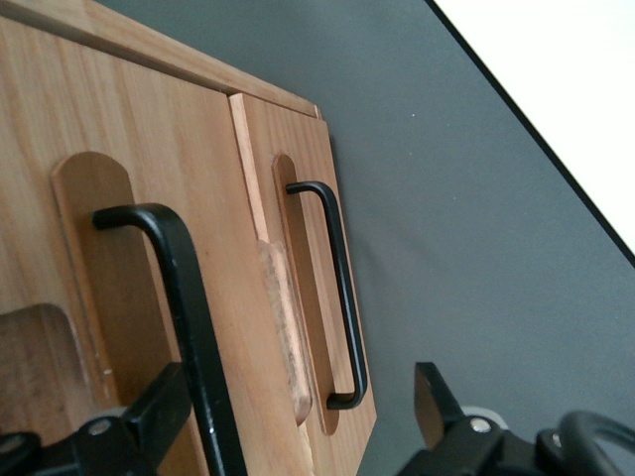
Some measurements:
Query: Of the spot at (270, 403) and the spot at (305, 150), which is a longer way from the camera?
Result: the spot at (305, 150)
Query: I want to know how far the spot at (228, 421) is from the camera.
Result: roughly 5.4 in
Query: Which sits in front relative to the camera, the spot at (90, 242) or the spot at (373, 415)?
Result: the spot at (90, 242)
Query: Let me know whether the spot at (140, 286) is farther from the camera than 10 in. (Y/N)
Result: N
Query: How far from the camera would you say the spot at (441, 216) is?
Result: roughly 14.3 in
Query: From the spot at (373, 415), how far is the spot at (228, 421)?
Result: roughly 12.0 in
